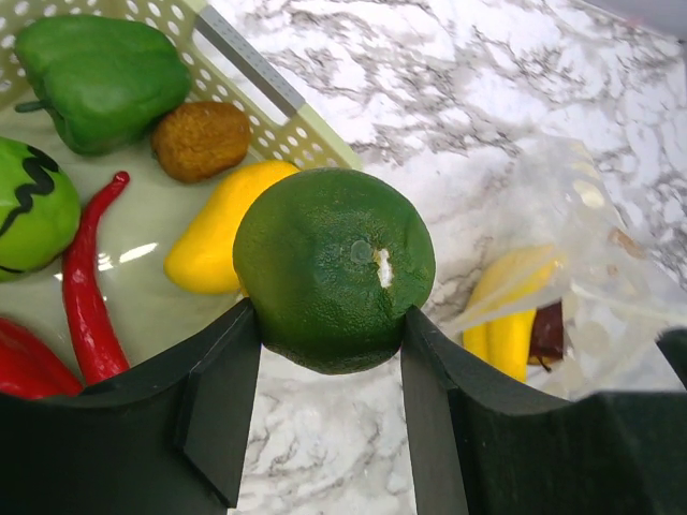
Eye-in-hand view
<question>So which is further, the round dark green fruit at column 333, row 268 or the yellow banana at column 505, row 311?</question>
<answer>yellow banana</answer>
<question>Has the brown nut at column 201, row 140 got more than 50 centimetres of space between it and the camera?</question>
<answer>nope</answer>
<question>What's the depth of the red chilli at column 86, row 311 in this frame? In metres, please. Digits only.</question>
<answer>0.256</answer>
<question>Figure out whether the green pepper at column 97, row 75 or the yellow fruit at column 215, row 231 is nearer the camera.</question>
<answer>green pepper</answer>
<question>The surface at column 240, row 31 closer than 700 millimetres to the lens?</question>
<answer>yep</answer>
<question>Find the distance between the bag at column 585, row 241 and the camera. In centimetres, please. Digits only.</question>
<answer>36.2</answer>
